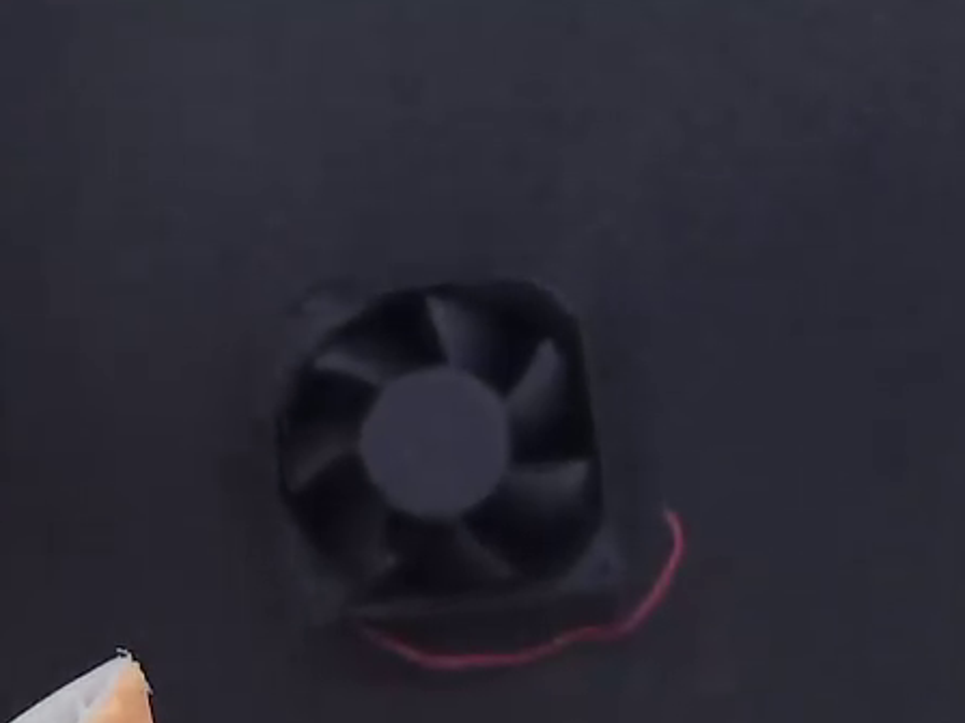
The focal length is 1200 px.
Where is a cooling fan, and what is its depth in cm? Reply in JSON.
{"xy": [444, 455], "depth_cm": 32.9}
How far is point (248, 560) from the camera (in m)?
0.355
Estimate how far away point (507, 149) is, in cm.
37.3
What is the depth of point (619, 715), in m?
0.346
